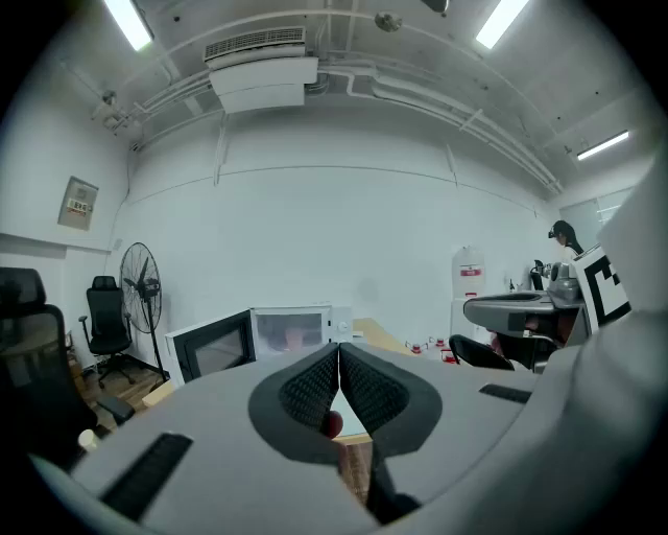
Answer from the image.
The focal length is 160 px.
Q: Is the camera more than 2.7 meters away from point (411, 142)? Yes or no?
A: No
Q: Estimate the distance from the camera to point (471, 333). Give it in meters.
A: 1.07 meters
Q: Depth to point (208, 357), please. Give it in meters.
A: 0.34 meters
Q: What's the straight distance from point (419, 143) over to point (314, 183)? Give it in meters.
A: 1.40 meters
